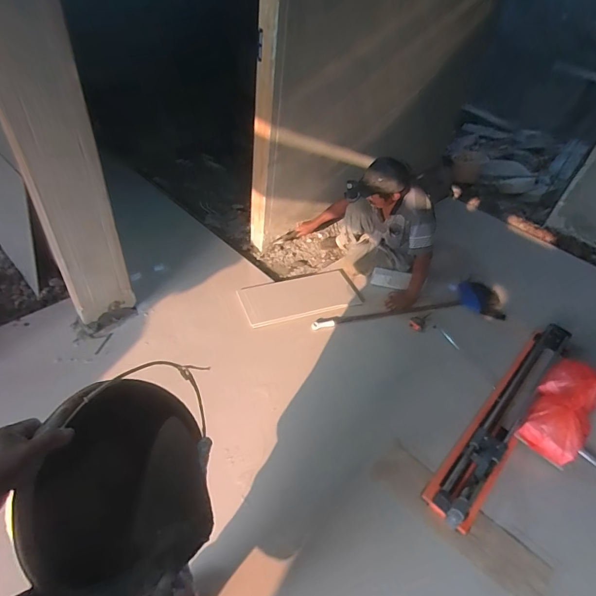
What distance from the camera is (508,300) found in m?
2.104

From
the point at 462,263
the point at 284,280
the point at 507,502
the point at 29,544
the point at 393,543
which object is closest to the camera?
the point at 29,544

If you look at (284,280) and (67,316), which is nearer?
(67,316)

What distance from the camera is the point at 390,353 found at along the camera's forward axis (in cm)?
183.1

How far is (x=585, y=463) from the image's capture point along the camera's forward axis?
1479 millimetres

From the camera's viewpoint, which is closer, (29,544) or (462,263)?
(29,544)

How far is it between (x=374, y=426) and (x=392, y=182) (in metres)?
1.056

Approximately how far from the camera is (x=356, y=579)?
3.799 ft

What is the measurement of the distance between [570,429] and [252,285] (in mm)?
1474

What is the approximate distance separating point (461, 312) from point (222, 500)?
1466mm

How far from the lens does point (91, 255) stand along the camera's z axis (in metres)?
1.681

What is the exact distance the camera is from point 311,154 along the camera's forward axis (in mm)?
2053

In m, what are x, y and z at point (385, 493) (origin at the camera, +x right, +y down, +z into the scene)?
(0.309, 0.689, 1.362)

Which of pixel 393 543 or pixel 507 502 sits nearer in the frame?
pixel 393 543

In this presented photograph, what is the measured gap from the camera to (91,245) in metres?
1.675

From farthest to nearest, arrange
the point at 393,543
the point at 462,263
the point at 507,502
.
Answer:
the point at 462,263, the point at 507,502, the point at 393,543

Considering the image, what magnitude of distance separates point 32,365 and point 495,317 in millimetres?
2155

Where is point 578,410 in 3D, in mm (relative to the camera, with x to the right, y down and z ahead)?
(1013, 407, 1397)

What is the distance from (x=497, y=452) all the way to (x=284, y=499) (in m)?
0.783

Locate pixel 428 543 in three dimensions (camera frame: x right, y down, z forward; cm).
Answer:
(41.4, 77.8, 122.7)

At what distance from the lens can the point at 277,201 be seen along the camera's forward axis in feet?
6.956

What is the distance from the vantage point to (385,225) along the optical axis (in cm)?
192.7

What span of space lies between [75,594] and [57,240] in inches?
58.31
